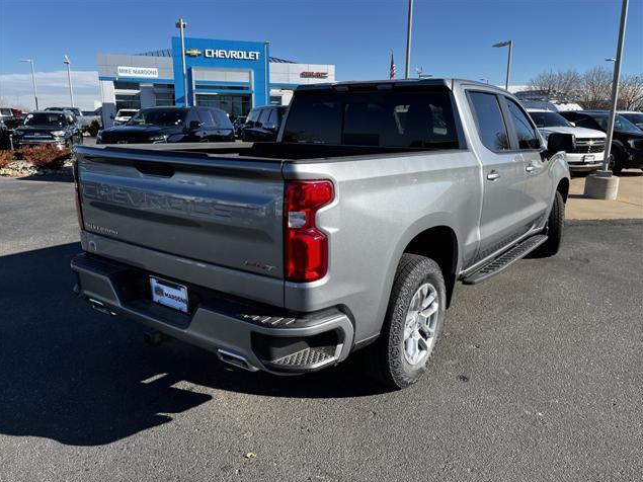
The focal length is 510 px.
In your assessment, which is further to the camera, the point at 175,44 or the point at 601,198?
the point at 175,44

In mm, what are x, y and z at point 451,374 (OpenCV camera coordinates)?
(893, 918, 3530)

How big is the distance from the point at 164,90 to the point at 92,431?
49752 mm

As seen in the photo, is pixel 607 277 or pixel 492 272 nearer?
pixel 492 272

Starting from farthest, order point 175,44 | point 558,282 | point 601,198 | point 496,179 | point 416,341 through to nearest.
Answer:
point 175,44, point 601,198, point 558,282, point 496,179, point 416,341

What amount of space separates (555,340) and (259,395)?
7.86 feet

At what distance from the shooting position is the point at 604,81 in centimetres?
5882

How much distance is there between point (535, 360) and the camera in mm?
3734

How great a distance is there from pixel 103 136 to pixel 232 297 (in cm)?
1079

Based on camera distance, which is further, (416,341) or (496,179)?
(496,179)

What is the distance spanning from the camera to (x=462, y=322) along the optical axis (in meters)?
4.42

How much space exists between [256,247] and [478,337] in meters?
2.41

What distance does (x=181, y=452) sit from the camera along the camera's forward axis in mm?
2714

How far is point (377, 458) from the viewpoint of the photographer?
8.75 feet

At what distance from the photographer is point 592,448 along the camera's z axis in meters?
2.74

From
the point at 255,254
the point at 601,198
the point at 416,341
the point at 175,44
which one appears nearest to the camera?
the point at 255,254

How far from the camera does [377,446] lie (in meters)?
2.77

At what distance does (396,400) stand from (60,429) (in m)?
1.97

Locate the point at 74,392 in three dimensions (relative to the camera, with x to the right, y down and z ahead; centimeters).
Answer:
(-158, 97, 327)

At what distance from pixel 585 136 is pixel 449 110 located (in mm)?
10275

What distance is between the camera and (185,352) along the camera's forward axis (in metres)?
3.86

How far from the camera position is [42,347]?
3.87 metres

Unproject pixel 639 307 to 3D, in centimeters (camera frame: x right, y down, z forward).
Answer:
(298, 62, 480)
